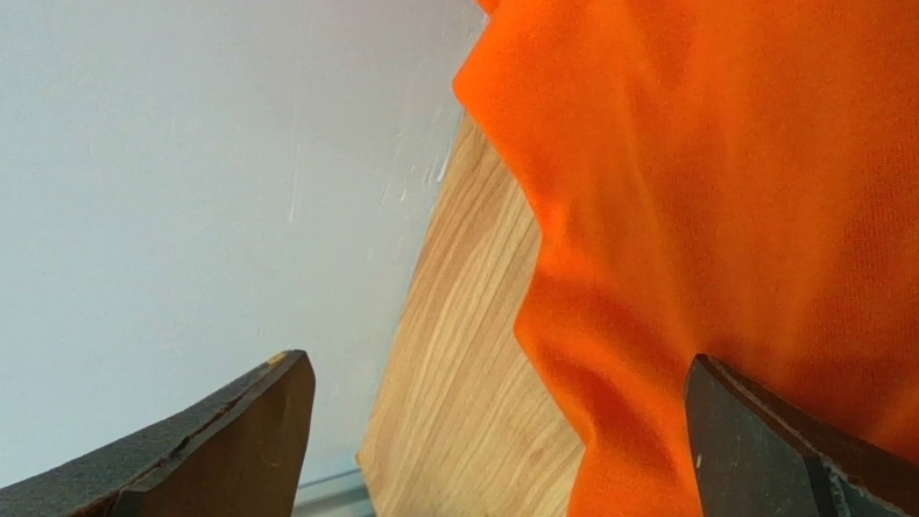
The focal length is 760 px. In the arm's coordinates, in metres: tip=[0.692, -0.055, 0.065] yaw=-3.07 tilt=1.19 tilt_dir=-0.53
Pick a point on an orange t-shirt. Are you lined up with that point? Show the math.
Orange t-shirt: at (847, 80)
Where the gripper would land if lowered vertically: (644, 348)
Offset right in the picture: about 0.039 m
Offset up in the picture: about 0.058 m
Picture right, in the arm's axes = (cos(yaw), sin(yaw)) = (cos(-3.07), sin(-3.07)) = (-0.997, -0.072)
Picture up, in the arm's axes = (-sin(yaw), cos(yaw)) = (0.072, -0.997)
Move = offset right * picture right + offset up * picture up = 0.039 * (-0.997, -0.072) + 0.058 * (0.072, -0.997) = (-0.035, -0.061) m
Goal = tip + move = (0.692, -0.055) + (-0.035, -0.061) = (0.657, -0.116) m
Distance to move = sqrt((-0.035)^2 + (-0.061)^2) = 0.070 m
Lined up (within 0.02 m)? 0.070 >= 0.02, so no
